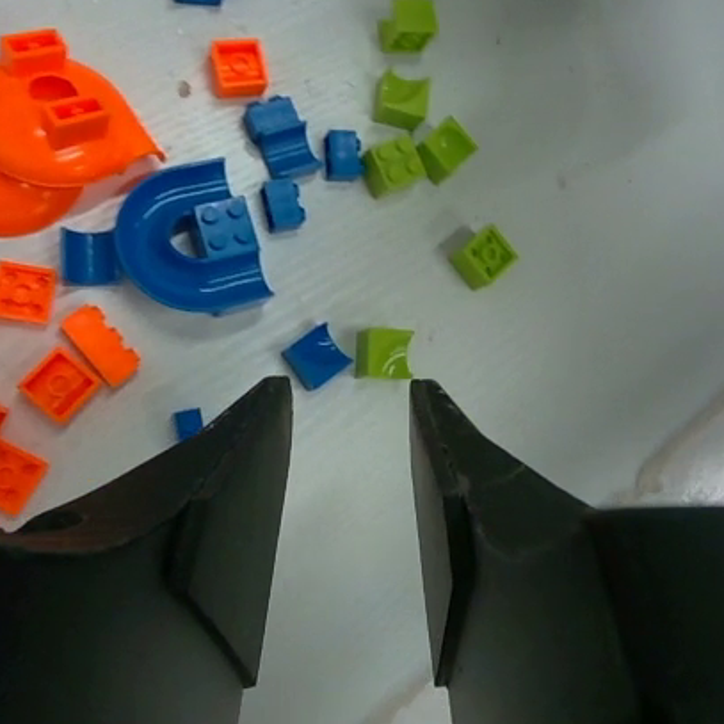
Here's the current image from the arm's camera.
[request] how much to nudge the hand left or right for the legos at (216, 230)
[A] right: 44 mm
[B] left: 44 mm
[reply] [B]
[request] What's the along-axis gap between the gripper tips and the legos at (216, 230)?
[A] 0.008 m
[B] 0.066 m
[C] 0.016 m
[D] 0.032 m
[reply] [B]
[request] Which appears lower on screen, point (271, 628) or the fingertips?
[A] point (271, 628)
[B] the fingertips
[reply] [A]
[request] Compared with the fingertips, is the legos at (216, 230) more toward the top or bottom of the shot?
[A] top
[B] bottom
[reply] [A]
